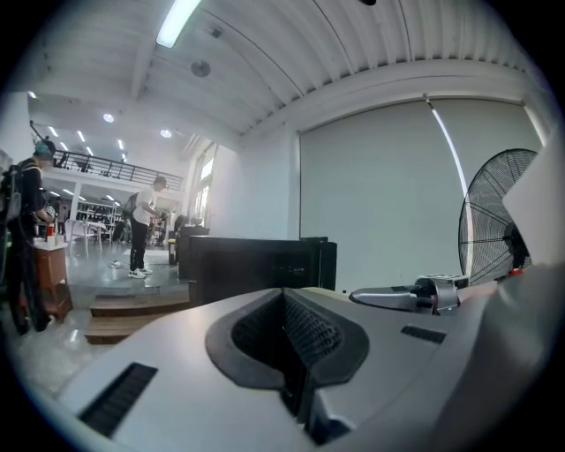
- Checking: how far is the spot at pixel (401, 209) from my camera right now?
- 104.7 centimetres
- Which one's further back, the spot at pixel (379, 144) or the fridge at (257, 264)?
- the spot at pixel (379, 144)
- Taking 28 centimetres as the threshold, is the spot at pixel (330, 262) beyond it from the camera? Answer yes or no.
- yes
